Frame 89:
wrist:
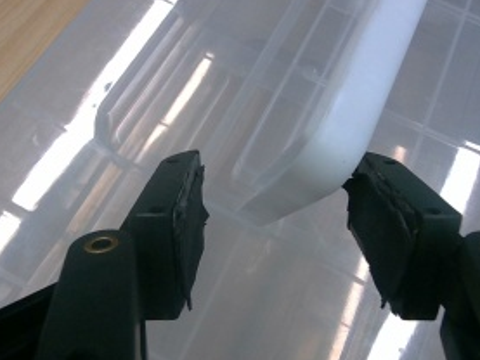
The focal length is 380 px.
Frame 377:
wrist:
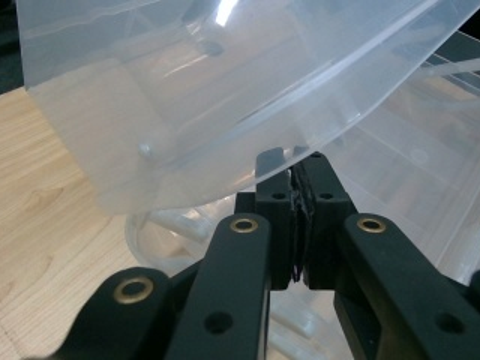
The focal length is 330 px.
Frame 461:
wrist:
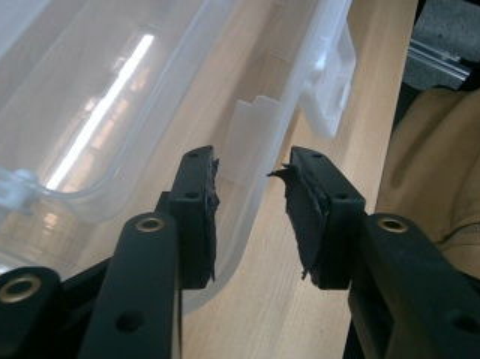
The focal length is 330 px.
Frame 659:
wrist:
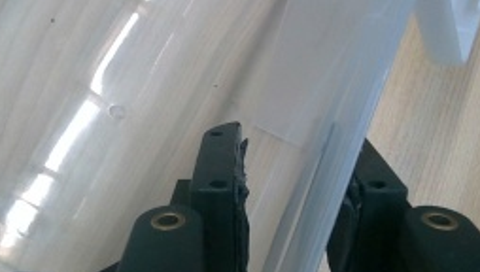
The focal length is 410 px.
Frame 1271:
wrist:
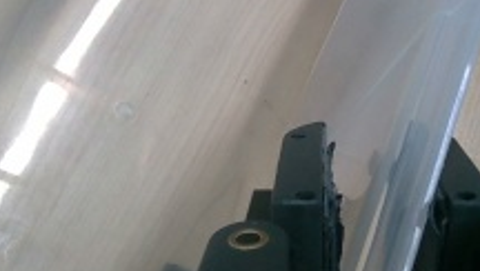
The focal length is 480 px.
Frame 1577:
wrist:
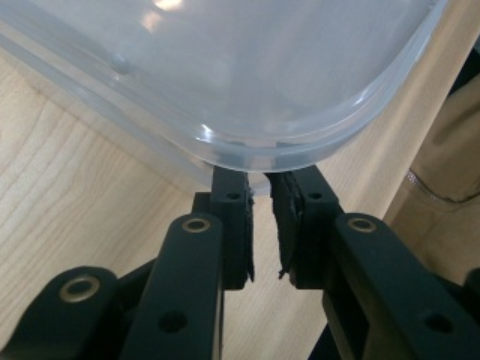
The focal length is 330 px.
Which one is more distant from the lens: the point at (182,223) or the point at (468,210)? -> point at (468,210)
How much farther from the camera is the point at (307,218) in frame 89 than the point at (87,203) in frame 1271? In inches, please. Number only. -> 5.5
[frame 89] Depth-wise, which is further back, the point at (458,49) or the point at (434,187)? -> point at (458,49)
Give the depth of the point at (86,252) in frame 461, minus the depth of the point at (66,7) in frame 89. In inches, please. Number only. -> -6.3
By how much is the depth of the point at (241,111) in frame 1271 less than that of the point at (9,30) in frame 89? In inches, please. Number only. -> 6.6
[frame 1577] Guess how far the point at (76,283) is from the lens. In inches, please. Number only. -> 2.4
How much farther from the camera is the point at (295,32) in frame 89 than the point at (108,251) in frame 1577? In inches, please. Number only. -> 6.5
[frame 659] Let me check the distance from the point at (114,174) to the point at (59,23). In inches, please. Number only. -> 2.9
